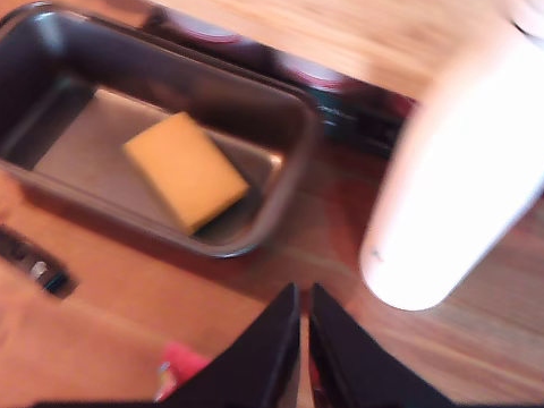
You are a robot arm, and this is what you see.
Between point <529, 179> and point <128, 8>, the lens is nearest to point <529, 179>.
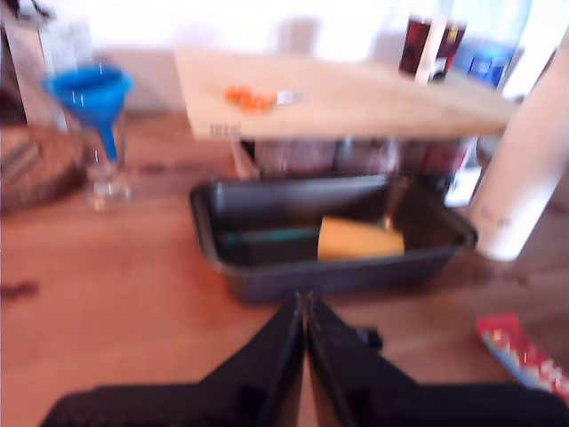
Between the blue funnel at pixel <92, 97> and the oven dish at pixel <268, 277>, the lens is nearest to the oven dish.
